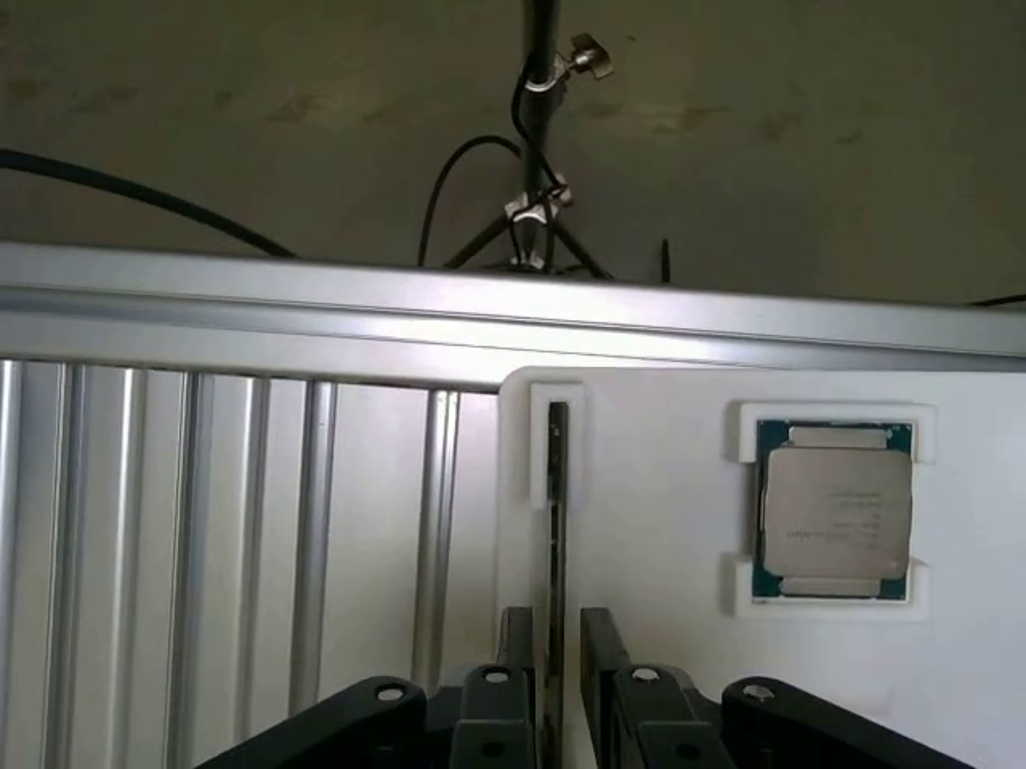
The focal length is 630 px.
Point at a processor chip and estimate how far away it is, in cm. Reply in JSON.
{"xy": [836, 481], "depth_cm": 18.1}
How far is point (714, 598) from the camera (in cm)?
19.4
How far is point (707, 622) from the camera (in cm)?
19.4
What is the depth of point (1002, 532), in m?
0.194
